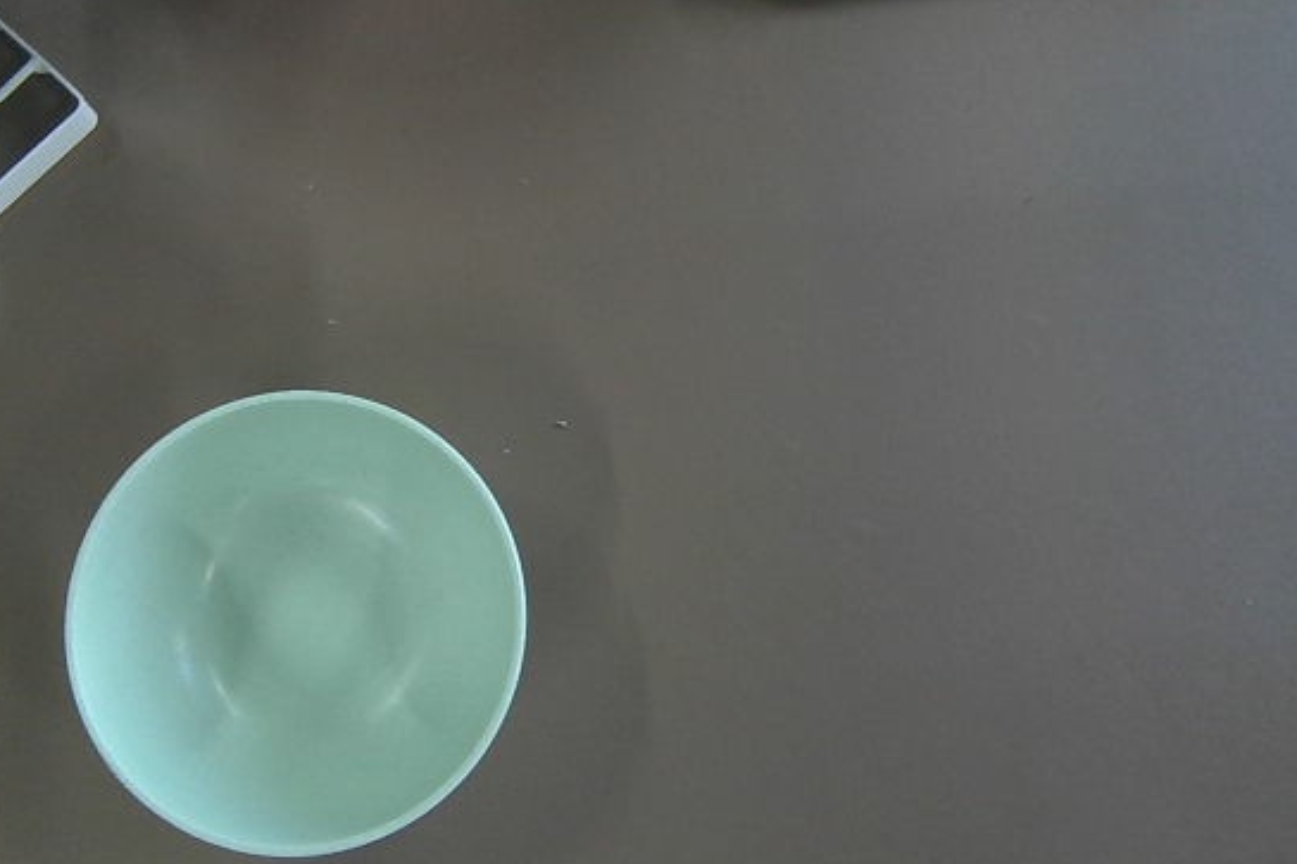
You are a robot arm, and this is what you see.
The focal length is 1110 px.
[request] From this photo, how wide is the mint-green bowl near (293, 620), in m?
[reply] roughly 0.135 metres
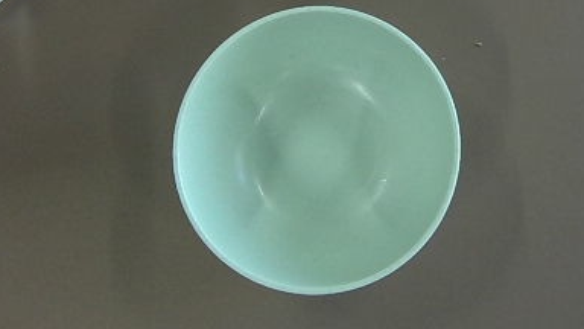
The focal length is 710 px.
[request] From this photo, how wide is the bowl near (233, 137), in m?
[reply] roughly 0.134 metres
